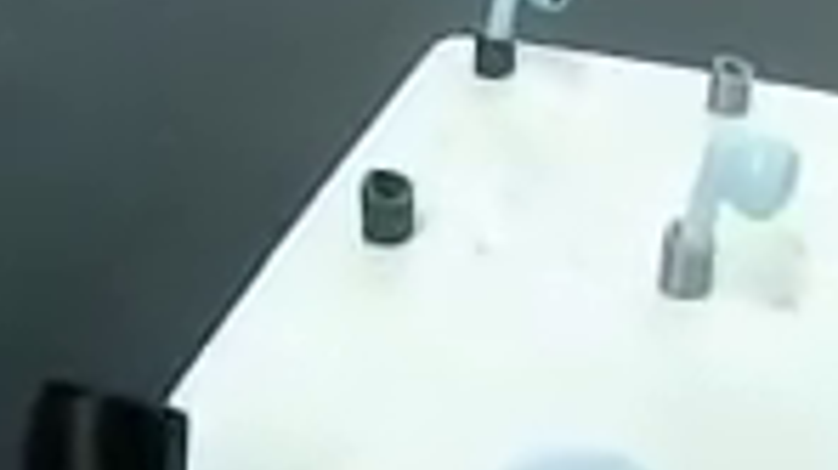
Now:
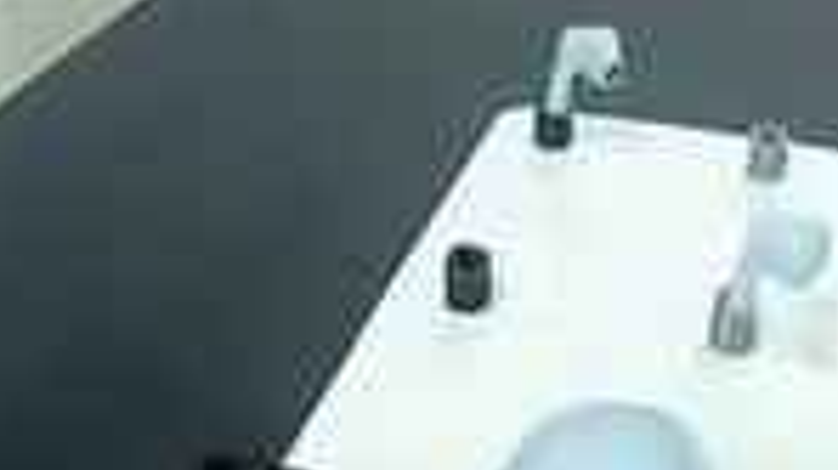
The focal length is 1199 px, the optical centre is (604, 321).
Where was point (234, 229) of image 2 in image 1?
[125, 172]
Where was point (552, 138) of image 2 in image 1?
[493, 65]
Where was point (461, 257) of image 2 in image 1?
[379, 183]
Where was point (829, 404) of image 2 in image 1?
[795, 351]
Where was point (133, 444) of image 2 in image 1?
[5, 409]
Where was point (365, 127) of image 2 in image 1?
[270, 65]
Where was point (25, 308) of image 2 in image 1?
out of view
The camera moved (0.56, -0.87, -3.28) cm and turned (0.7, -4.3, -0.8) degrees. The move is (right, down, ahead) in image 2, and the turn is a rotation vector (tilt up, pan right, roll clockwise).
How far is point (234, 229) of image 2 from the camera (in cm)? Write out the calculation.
In image 1: (125, 172)
Lens distortion: too large to triangulate
Depth by eye ≈ 31.0 cm
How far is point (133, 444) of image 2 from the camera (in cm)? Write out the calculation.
In image 1: (5, 409)
Lens distortion: too large to triangulate
Depth by eye ≈ 24.1 cm
